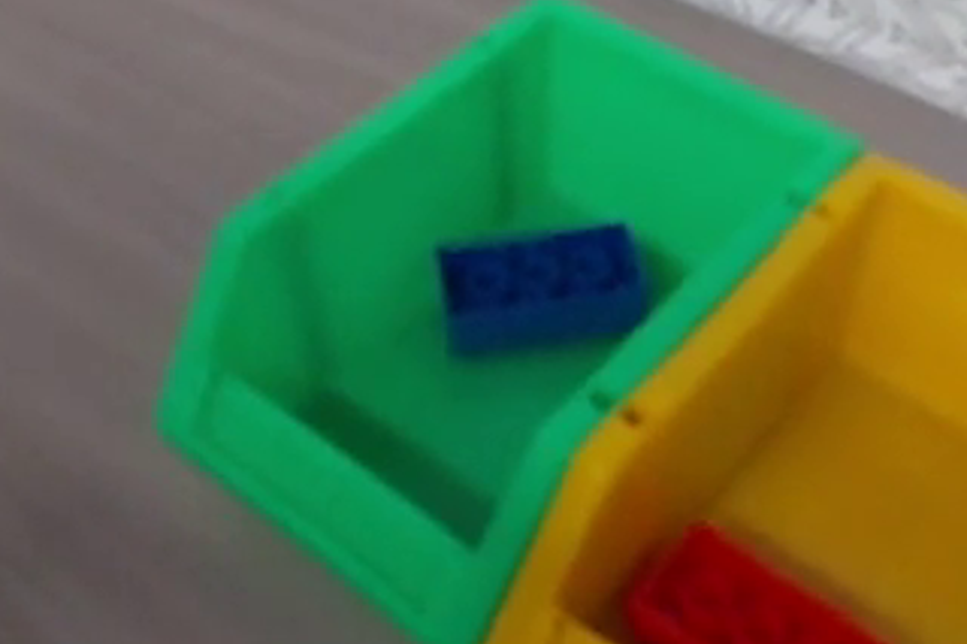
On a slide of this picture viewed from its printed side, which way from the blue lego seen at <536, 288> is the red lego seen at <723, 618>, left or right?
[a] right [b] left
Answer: [a] right
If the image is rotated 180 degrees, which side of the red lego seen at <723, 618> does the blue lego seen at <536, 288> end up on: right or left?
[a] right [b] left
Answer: [a] right
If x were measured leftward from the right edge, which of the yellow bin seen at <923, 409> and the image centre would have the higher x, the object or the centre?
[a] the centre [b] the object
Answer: [a] the centre
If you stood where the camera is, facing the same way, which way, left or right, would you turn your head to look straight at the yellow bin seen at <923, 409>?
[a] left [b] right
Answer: [b] right
